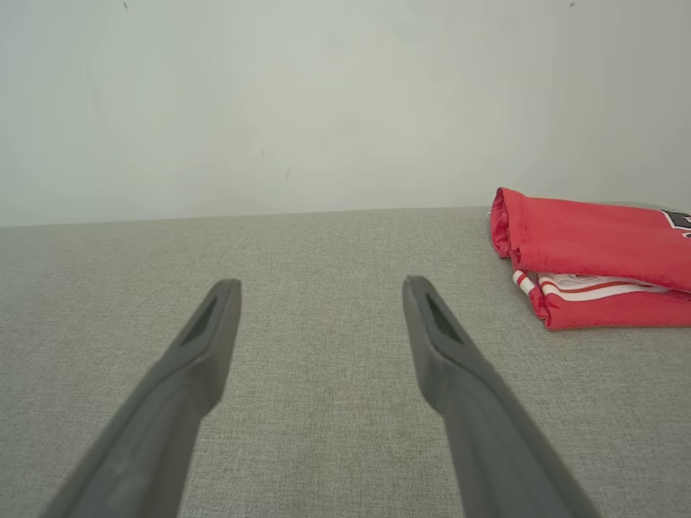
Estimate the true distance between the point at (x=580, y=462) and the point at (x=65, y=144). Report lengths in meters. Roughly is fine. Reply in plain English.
The distance separating the point at (x=580, y=462) and the point at (x=65, y=144) is roughly 0.76 m.
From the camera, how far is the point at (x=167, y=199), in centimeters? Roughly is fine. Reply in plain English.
From where the picture was taken, the point at (x=167, y=199) is about 66 cm away.
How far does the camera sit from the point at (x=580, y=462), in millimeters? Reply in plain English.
The distance between the lens and the point at (x=580, y=462) is 195 mm.
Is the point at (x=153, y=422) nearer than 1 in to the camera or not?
no
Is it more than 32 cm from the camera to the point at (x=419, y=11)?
yes
